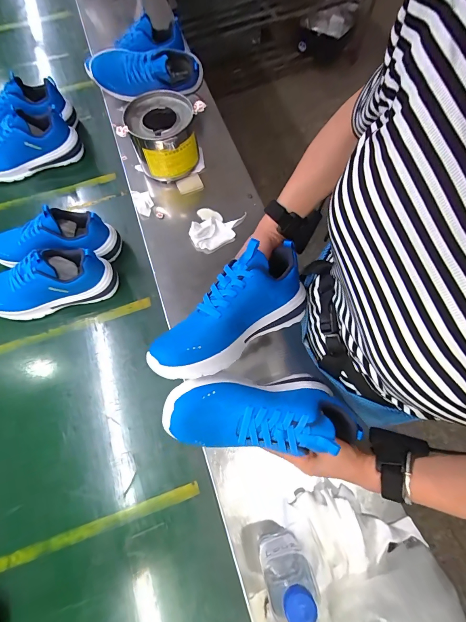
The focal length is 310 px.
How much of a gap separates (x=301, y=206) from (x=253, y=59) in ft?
5.787

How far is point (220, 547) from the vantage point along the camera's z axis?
481 millimetres

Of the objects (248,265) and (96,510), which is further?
(96,510)

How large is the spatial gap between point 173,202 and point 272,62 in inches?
62.29

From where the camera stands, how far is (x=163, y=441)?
52.9cm

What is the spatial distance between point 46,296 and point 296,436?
1.675 feet

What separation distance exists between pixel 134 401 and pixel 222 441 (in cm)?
23.7

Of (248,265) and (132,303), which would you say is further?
(132,303)

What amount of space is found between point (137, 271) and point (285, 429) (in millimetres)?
467

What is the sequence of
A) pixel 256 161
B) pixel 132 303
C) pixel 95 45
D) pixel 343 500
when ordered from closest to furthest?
pixel 343 500 < pixel 132 303 < pixel 95 45 < pixel 256 161

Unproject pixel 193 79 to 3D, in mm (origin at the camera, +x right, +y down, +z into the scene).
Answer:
(-94, -544, 735)

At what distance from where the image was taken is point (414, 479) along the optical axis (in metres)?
0.352

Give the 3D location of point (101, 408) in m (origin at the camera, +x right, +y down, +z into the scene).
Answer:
(-0.236, 0.174, 0.558)

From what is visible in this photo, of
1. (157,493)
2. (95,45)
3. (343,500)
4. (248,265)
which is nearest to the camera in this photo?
(248,265)

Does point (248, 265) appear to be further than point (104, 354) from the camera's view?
No

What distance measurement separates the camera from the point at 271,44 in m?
1.706

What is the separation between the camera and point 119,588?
0.464m

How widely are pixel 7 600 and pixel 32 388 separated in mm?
307

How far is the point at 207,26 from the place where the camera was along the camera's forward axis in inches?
61.68

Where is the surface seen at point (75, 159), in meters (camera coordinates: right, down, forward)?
(-0.389, -0.375, 0.771)

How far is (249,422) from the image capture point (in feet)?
1.209

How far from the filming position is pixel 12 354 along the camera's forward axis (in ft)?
1.923

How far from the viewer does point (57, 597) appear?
463 mm
